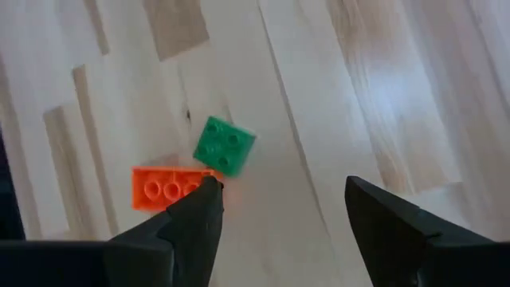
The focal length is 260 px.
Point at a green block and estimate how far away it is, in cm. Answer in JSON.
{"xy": [225, 143], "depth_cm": 17.7}
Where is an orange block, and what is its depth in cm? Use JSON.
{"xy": [163, 183], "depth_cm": 18.5}
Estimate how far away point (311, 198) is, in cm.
18.0
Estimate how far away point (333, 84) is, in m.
0.175
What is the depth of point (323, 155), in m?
0.177
